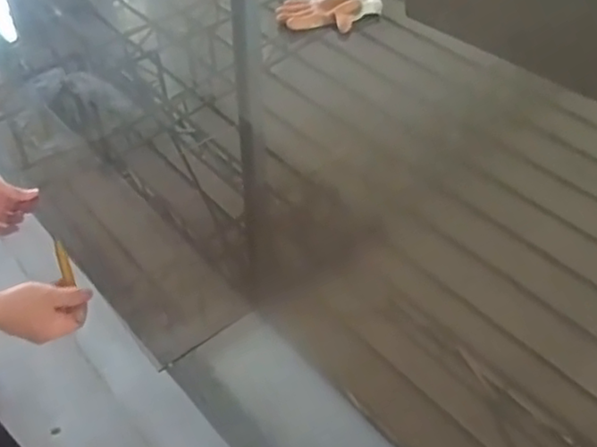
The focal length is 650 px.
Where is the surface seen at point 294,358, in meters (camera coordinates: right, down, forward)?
(-0.007, 0.163, 0.795)

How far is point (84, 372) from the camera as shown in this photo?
164.4 centimetres

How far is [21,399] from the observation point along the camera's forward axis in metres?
1.559

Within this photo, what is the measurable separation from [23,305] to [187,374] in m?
0.221

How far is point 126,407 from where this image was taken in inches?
63.87

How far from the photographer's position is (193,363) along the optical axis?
0.808 meters

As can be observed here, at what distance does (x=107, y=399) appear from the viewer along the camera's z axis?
1.626 meters

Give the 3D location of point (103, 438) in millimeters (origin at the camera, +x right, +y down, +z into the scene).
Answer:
(-476, 517, 1562)

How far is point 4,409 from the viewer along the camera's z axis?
154.5 cm

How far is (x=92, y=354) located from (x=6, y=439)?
758 millimetres

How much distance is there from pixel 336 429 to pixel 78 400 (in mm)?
1083

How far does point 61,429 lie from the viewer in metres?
1.560

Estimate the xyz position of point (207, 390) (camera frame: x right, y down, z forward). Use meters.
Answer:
(-0.115, 0.206, 0.809)

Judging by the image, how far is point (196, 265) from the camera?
2.915 ft

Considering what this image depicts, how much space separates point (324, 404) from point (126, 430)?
3.248ft

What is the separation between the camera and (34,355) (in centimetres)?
161.5

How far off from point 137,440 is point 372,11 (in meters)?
1.127

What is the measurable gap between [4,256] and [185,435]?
32.28 inches
